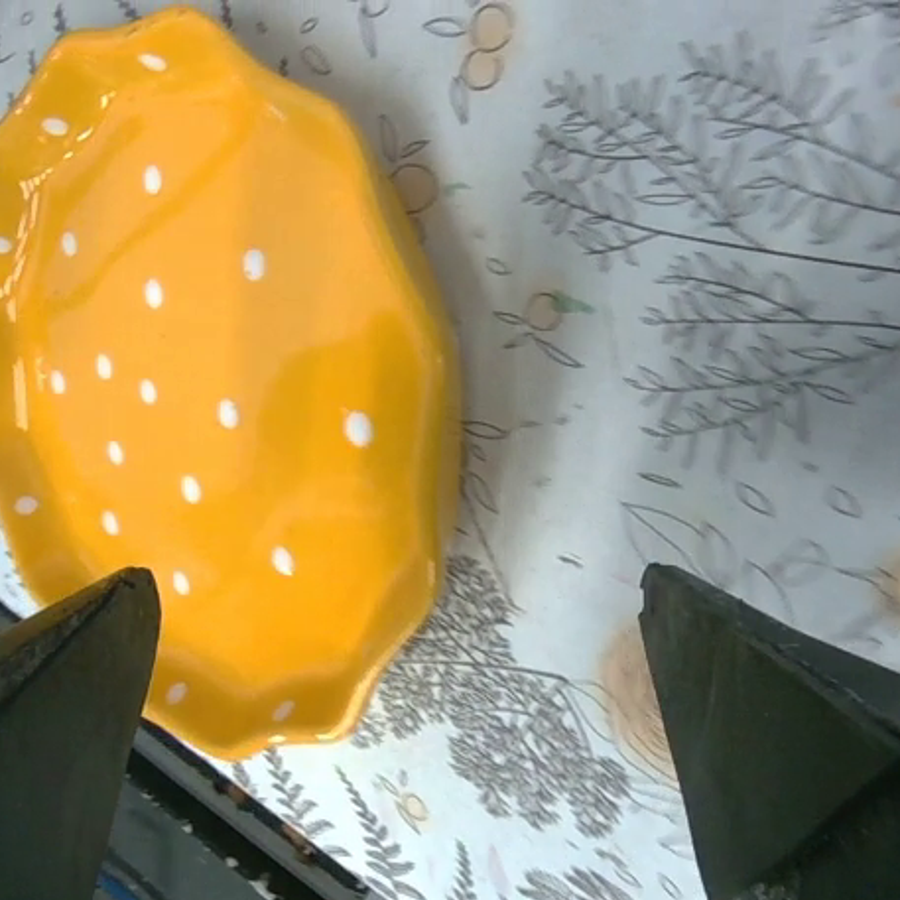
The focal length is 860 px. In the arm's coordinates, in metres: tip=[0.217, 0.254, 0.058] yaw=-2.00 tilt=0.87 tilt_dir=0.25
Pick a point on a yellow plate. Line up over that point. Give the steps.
Yellow plate: pixel (205, 335)
Spot straight below the gripper: (545, 517)
Offset right in the image ≈ -0.098 m
Offset up in the image ≈ 0.038 m
Image right, in the arm's axes = (cos(yaw), sin(yaw)) = (cos(-2.00), sin(-2.00)) = (-0.416, -0.909)
Image up, in the arm's axes = (-sin(yaw), cos(yaw)) = (0.909, -0.416)
Move = offset right * image right + offset up * image up = -0.098 * (-0.416, -0.909) + 0.038 * (0.909, -0.416) = (0.075, 0.073) m
Target = tip + move = (0.217, 0.254) + (0.075, 0.073) = (0.292, 0.327) m
Distance to move = sqrt(0.075^2 + 0.073^2) = 0.105 m
Lined up already (within 0.02 m)? 0.105 >= 0.02, so no
